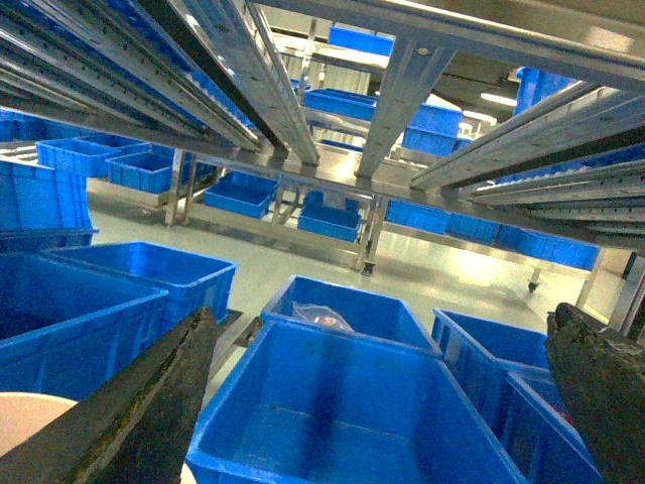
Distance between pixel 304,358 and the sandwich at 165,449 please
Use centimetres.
not in frame
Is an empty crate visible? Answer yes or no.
yes
